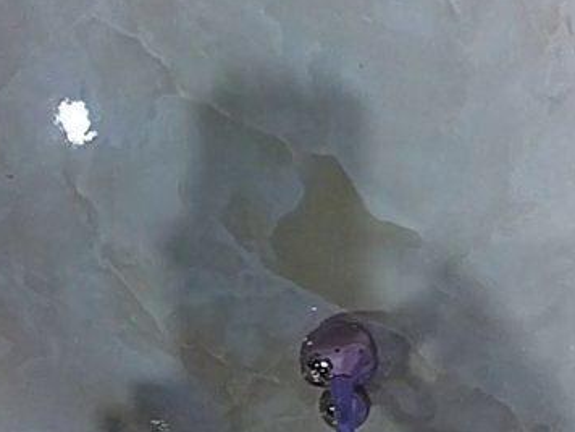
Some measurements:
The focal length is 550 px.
Operator: Can you tell how far the surface at (402, 389) is from the camera, in centimeters?
Robot: 13.5
Operator: Can you estimate how far the surface at (507, 204) is from the surface at (115, 262), in centimeters?
Robot: 9.5
Operator: What distance separates the surface at (530, 296) from the surface at (15, 78), in centimeters?
Robot: 13.7
Operator: Need depth of the surface at (477, 363) from the camera. Use centimeters.
Robot: 13.1
Operator: How far back from the lens is the surface at (507, 204), in centimeters?
Robot: 11.9
Operator: I need to know: is the surface at (115, 262) over 8 cm from the camera? (Y/N)
Robot: Y.
